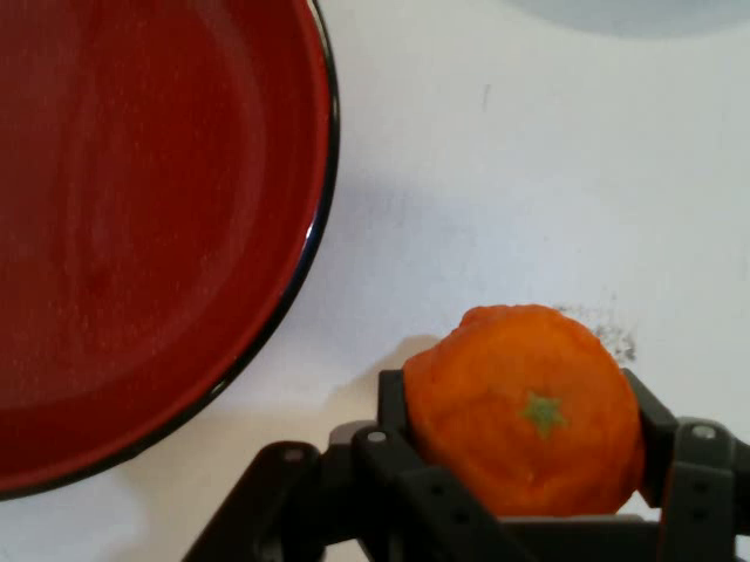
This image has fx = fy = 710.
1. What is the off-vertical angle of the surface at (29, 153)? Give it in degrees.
roughly 90 degrees
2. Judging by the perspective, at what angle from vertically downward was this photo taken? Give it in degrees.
roughly 7 degrees
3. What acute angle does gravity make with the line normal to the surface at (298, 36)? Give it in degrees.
roughly 51 degrees
